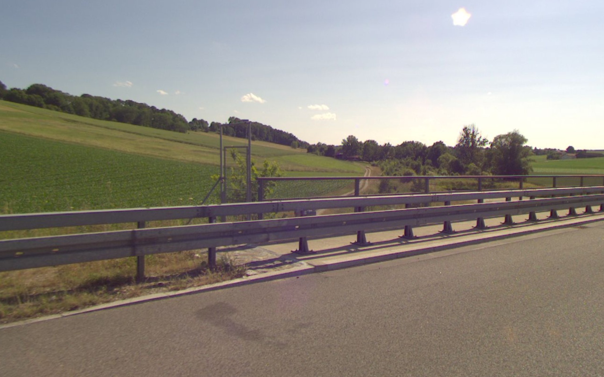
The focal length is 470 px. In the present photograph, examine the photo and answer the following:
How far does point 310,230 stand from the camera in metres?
7.24

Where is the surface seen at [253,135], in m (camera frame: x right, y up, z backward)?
(-0.88, 0.93, -8.52)

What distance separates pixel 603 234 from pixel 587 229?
3.32ft

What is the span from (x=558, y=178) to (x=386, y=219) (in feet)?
33.3

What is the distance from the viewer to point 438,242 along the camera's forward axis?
888cm

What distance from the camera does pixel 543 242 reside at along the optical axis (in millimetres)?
9462

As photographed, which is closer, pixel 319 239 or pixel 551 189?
pixel 319 239

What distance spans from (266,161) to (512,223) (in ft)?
23.2

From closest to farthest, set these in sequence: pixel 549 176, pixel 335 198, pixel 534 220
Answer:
1. pixel 335 198
2. pixel 534 220
3. pixel 549 176

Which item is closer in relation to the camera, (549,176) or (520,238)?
(520,238)

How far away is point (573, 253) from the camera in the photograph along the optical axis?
8.17 meters

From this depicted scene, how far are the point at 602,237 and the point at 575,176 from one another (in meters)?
7.31

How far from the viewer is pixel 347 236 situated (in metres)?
9.12

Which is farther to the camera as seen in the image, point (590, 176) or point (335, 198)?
point (590, 176)

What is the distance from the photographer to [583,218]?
13.3 m

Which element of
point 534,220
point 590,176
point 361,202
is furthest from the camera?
point 590,176

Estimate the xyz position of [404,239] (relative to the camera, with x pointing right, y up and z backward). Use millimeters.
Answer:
(1985, -948, -8957)

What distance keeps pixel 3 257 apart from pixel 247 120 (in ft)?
15.1

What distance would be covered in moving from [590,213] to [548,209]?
10.7ft

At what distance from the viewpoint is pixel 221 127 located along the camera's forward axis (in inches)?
364

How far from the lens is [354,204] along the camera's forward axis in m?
8.14

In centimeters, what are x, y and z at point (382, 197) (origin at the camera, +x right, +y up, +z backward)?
(150, -16, -860)

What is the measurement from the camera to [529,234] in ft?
34.7
